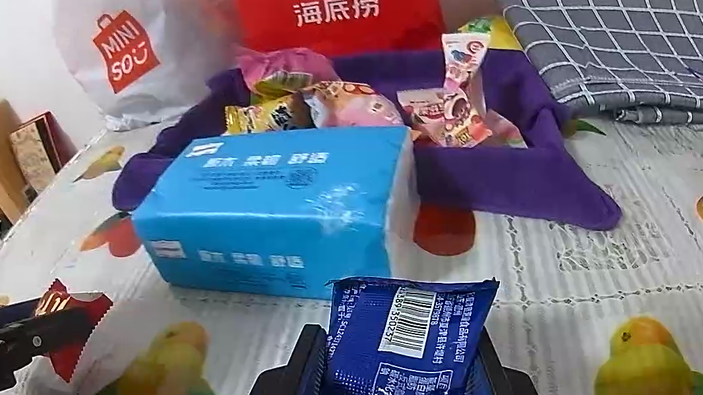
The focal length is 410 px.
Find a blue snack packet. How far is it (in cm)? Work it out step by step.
Pixel: (403, 371)
Edges: (327, 359), (470, 378)
Size in pixels = sqrt((470 - 327)**2 + (378 - 359)**2) = 144 px
Real size ~ 3.9 cm
Distance = focal length * real size / size in pixels = 410 * 3.9 / 144 = 11.1 cm
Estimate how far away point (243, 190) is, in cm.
19.7
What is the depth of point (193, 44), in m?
0.401
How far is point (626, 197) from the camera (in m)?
0.248
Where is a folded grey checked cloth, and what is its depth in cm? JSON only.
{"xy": [638, 48], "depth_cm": 36.1}
